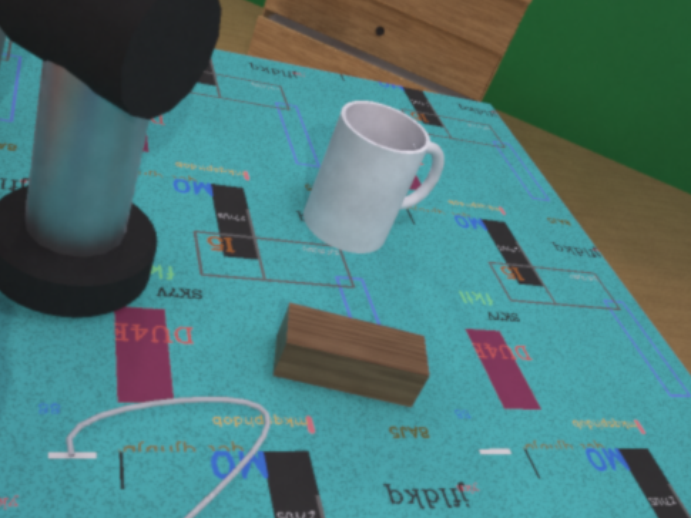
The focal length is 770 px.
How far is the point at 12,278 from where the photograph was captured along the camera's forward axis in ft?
1.50

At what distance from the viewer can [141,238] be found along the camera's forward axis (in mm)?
502

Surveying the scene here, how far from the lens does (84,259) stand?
47.0 cm

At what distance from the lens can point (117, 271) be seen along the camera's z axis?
0.47 m

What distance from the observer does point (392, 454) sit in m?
0.48

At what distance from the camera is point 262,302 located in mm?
547

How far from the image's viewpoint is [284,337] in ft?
1.61

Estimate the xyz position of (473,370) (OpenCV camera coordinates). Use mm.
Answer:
(94, 82, 566)

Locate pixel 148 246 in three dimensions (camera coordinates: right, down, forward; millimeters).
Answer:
(-127, -8, 498)

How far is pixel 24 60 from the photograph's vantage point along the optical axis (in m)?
0.69

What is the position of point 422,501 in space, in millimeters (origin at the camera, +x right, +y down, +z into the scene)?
(46, 144, 460)

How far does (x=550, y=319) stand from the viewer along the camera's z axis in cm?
65.0
